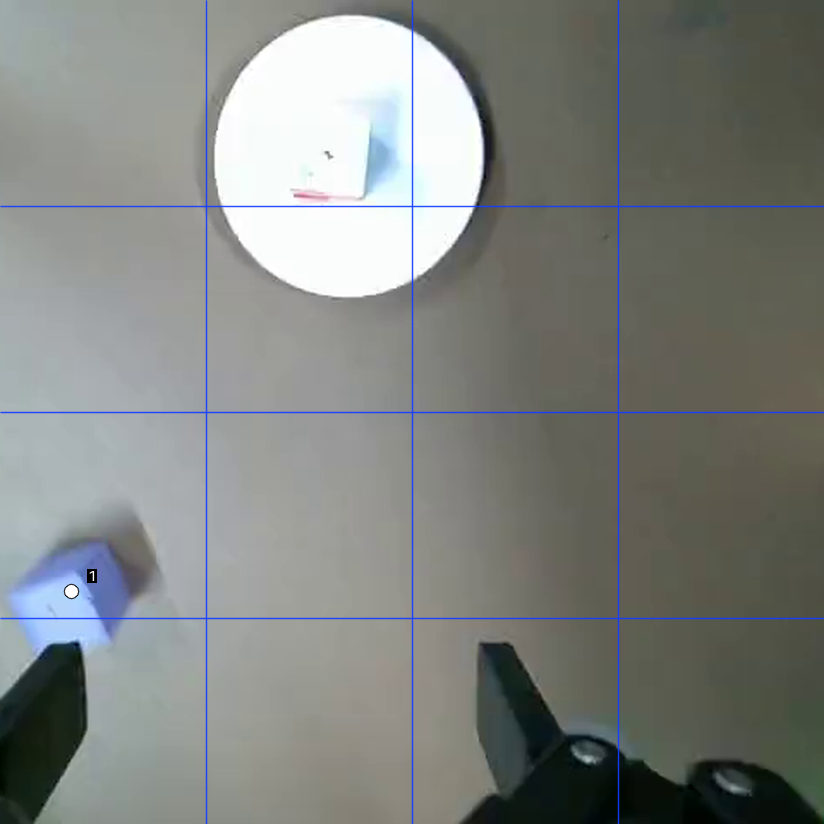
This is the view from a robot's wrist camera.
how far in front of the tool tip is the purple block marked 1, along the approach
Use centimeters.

32.1

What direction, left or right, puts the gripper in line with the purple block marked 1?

left

